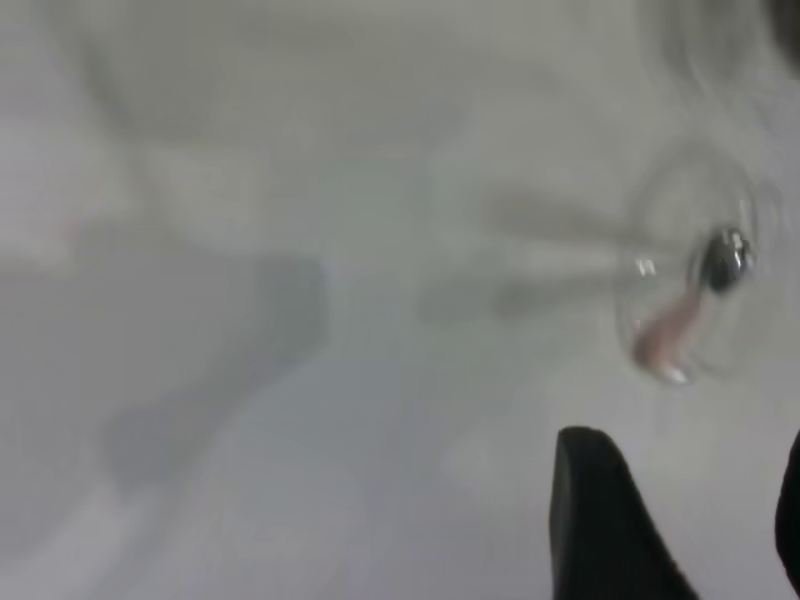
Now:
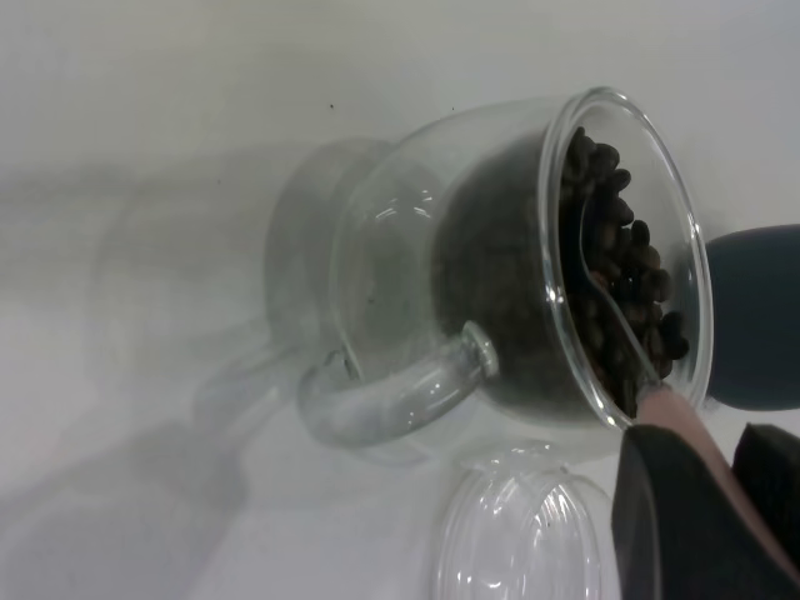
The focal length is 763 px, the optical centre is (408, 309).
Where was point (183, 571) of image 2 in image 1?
[518, 62]
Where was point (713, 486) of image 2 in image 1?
on the gripper
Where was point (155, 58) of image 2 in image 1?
out of view
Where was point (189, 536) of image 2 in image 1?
[530, 41]
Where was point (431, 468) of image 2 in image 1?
[670, 138]
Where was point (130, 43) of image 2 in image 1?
out of view
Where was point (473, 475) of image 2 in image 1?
[691, 170]
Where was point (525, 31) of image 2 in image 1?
out of view
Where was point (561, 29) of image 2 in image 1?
out of view
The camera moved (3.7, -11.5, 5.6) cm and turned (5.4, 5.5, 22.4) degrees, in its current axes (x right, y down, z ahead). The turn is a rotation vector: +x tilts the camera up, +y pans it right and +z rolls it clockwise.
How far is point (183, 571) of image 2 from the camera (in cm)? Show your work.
In image 1: (518, 62)
Lens distortion: small
Without the rotation = (518, 62) rotated by (-5.4, -5.5, -22.4) degrees = (358, 130)
Shift in y = 130 − 571 = -441 px
Pixels from centre = 130 − 309 = -179 px
Depth = (focal length × move down − pixels from centre × move ahead) ÷ shift = (763 × (-11.5) − (-179) × 5.6) ÷ (-441) = (-8774.5 − (-1002.4)) ÷ (-441) = -7772.1 ÷ (-441) = 17.6 cm
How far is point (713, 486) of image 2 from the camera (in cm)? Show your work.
In image 1: it moves with the camera, so can't triangulate
Depth ≈ 10.3 cm
